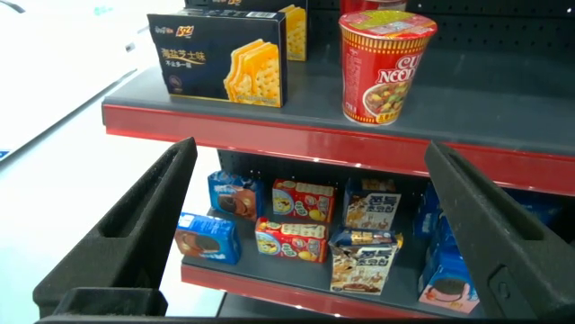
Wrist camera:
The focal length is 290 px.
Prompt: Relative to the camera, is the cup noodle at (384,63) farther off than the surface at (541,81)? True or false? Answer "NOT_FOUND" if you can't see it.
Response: false

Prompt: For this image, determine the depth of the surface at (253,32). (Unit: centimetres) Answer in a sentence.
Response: The estimated depth of the surface at (253,32) from the camera is 29.4 cm.

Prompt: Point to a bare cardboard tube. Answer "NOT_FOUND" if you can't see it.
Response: NOT_FOUND

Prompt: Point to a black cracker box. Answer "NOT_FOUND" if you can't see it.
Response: (225,58)

